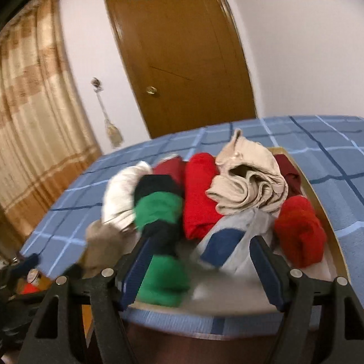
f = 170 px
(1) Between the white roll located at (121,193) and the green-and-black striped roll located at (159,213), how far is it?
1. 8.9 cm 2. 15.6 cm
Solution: 1
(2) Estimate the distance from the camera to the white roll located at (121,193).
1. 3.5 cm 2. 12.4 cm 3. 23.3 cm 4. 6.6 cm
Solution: 3
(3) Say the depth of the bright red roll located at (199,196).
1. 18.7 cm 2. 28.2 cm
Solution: 1
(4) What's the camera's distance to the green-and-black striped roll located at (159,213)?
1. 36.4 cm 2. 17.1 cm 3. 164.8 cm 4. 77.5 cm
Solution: 2
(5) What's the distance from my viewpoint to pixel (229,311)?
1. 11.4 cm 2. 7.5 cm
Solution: 1
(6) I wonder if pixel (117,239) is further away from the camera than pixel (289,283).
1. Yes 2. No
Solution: 1
